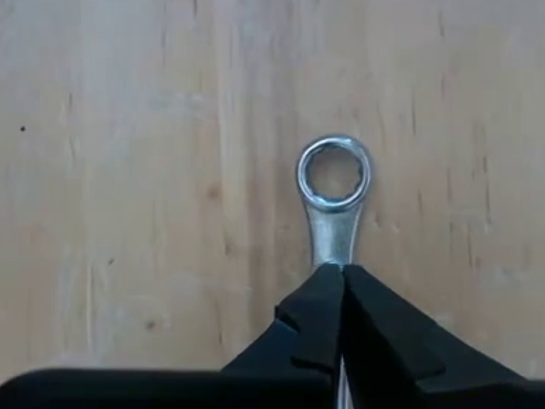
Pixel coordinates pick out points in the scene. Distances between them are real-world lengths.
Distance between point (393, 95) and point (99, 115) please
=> Around 0.09 m.
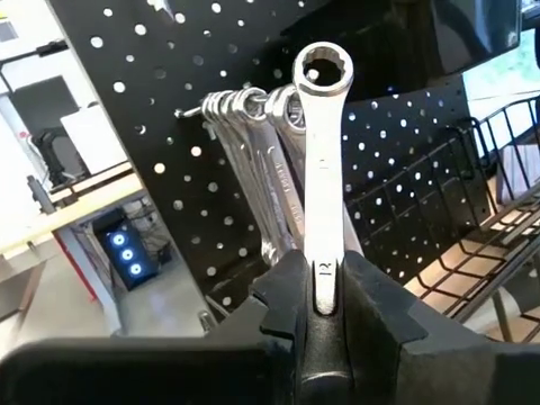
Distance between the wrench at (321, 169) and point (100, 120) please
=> Around 2.85 m.
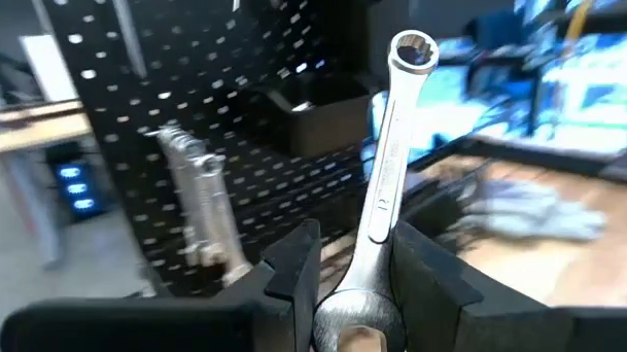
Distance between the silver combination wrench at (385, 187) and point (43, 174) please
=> Around 2.82 m.
